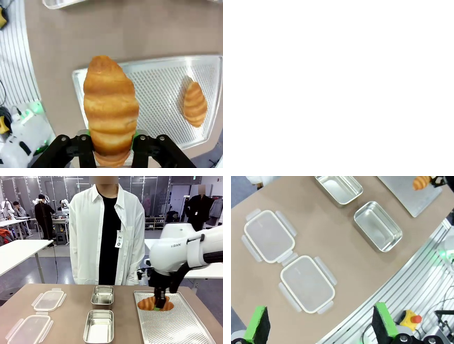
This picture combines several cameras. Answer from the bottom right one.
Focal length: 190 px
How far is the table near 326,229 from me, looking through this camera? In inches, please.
27.3 in.
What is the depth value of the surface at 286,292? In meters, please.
0.621 m.
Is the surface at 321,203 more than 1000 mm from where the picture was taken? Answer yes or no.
No.
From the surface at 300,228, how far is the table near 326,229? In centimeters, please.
9.9 cm.
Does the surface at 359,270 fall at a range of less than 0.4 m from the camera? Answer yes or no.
No.
